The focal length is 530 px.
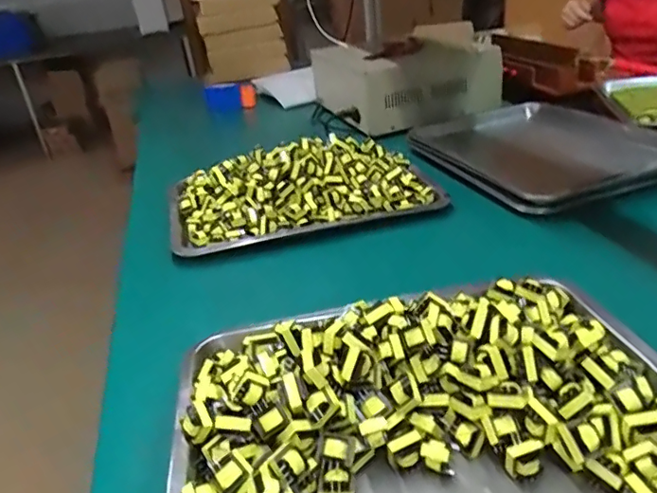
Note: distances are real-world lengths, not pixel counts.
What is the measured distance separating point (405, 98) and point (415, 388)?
0.76 meters

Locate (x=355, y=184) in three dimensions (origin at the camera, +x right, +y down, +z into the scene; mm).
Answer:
(38, -88, 759)

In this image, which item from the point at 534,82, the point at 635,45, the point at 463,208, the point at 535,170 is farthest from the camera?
the point at 635,45

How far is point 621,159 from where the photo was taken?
947mm

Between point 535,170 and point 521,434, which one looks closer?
point 521,434

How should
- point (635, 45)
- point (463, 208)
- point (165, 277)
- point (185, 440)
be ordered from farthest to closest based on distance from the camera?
point (635, 45) → point (463, 208) → point (165, 277) → point (185, 440)

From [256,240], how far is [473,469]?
40.1 centimetres

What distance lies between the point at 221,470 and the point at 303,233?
38.9 cm

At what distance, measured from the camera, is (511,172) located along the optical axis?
40.02 inches

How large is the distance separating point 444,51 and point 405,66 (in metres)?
0.08

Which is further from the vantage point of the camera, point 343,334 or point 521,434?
point 343,334

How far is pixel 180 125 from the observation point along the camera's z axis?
1.36 m

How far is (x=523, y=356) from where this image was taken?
39.7 centimetres

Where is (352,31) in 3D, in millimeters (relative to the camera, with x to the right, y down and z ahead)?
(63, -555, 1383)

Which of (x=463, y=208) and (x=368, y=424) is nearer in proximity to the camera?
(x=368, y=424)

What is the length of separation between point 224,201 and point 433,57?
20.77 inches

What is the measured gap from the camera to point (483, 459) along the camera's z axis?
1.269 feet

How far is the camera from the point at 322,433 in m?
0.38

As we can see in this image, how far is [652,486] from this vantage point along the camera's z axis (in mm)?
331

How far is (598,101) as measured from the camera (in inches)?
41.66

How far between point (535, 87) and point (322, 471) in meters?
1.09

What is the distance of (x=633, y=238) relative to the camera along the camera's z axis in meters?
0.75

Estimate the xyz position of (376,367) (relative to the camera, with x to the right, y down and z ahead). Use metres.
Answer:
(0.036, 0.091, 0.402)
